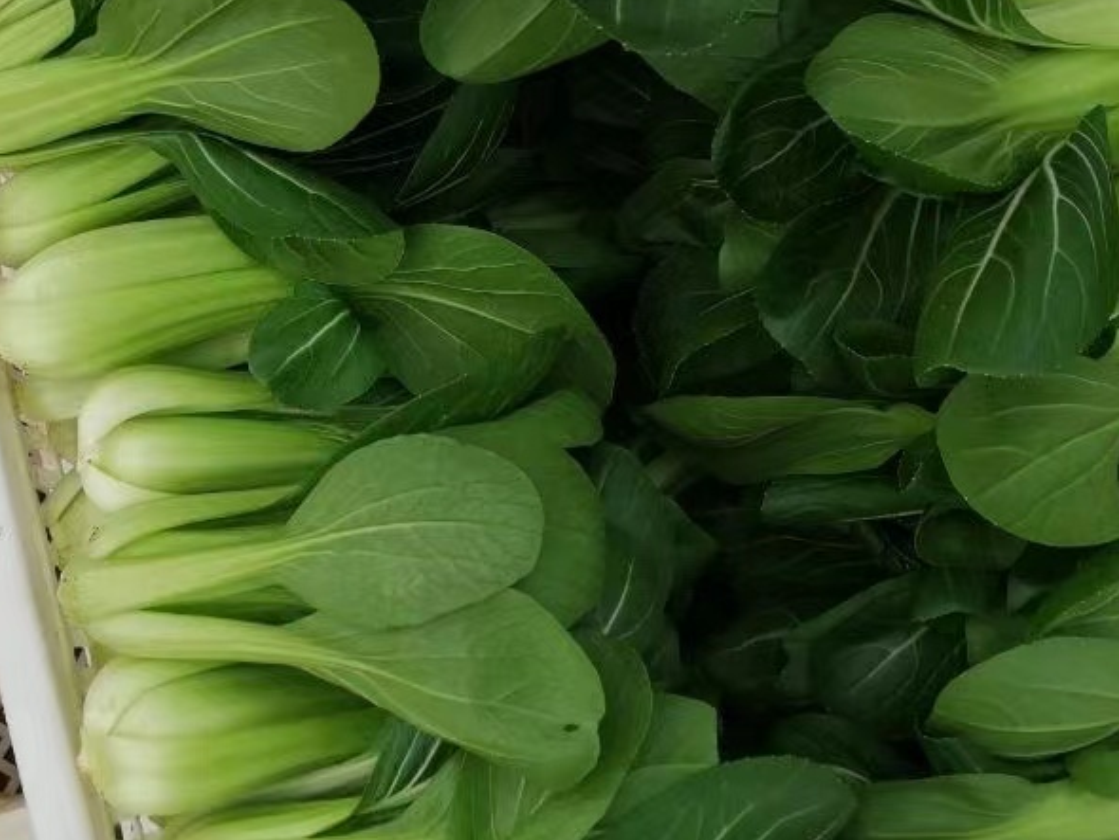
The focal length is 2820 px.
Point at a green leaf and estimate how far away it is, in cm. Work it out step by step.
Pixel: (421, 674)
Edges: (88, 628), (600, 708)
Span in the image = sqrt((600 - 88)**2 + (708 - 628)**2) = 518 px
Actual span ~ 18.6 cm
Depth = focal length * actual span / span in the image = 2820 * 18.6 / 518 = 101.3 cm
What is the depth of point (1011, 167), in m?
1.054
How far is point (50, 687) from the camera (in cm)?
107.3
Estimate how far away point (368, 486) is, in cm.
103.6
